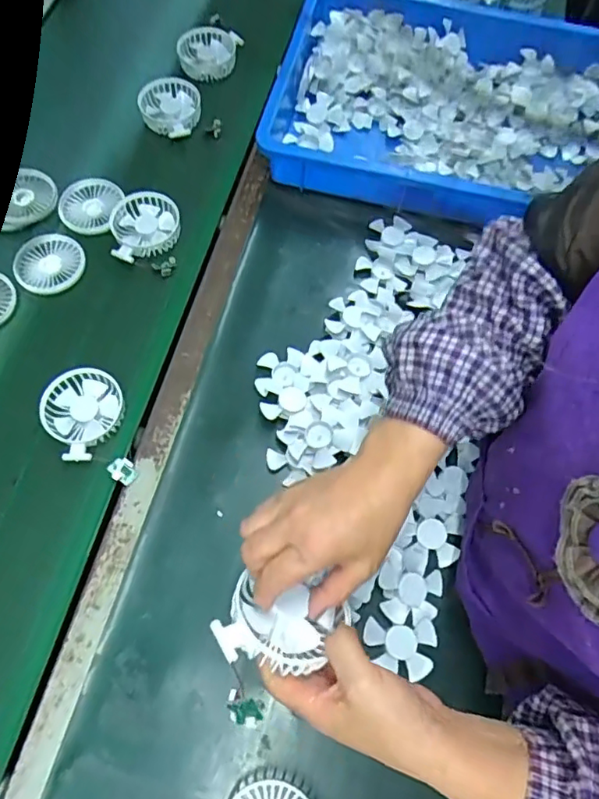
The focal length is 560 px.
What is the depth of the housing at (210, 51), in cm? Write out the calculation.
Opposite edges: (176, 44), (243, 44)
True size: about 10.6 cm
Size in the image = 243 - 176 = 67 px
Distance = focal length * true size / size in the image = 560 * 10.6 / 67 = 88.6 cm
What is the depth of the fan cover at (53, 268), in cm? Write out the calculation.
Opposite edges: (12, 265), (86, 265)
True size: about 9.7 cm
Size in the image = 86 - 12 = 74 px
Distance = focal length * true size / size in the image = 560 * 9.7 / 74 = 73.4 cm
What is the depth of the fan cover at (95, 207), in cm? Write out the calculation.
Opposite edges: (59, 198), (124, 198)
True size: about 8.9 cm
Size in the image = 124 - 59 = 65 px
Distance = focal length * true size / size in the image = 560 * 8.9 / 65 = 76.7 cm
